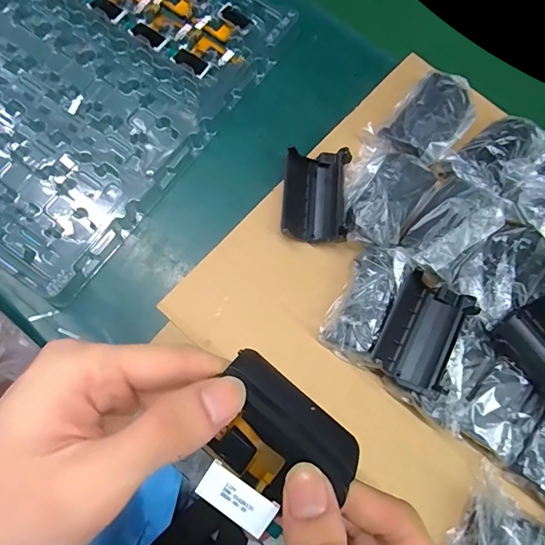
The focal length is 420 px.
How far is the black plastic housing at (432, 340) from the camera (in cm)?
26.9
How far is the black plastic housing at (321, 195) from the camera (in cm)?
30.5
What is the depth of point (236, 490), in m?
0.160
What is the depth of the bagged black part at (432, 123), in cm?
32.2
